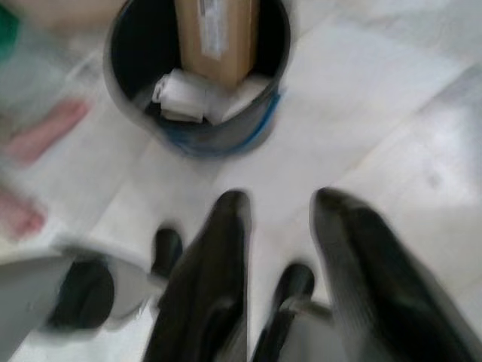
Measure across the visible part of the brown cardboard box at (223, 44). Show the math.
Physical span ≈ 12.8 cm
Endpoints: (180, 44), (255, 44)
Span in pixels = 255 - 180 = 75 px
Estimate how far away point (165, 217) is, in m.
0.69
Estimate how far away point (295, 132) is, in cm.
66.6
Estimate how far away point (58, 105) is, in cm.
78.5
